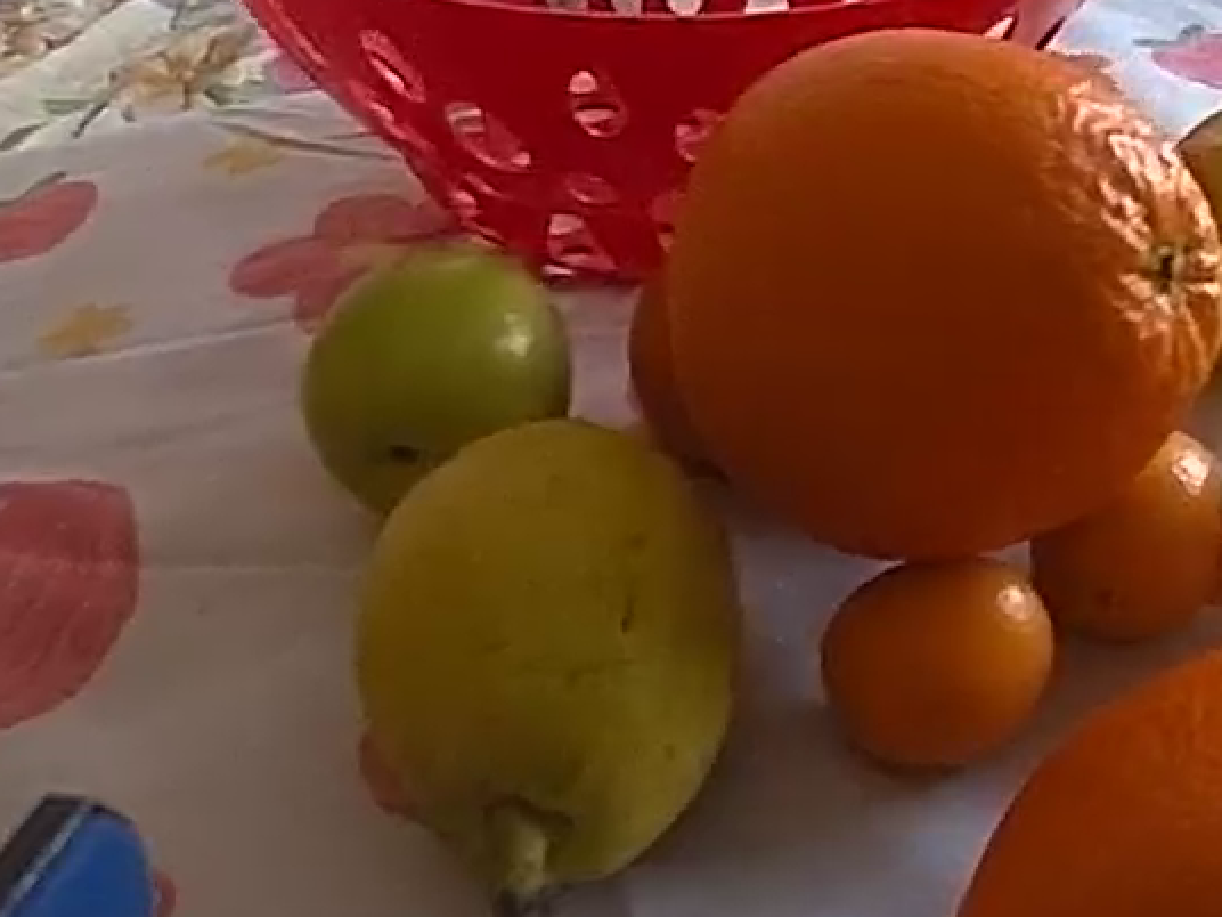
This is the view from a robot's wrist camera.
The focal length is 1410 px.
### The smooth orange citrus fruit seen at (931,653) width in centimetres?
3.6 centimetres

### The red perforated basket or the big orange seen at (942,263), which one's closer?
the big orange

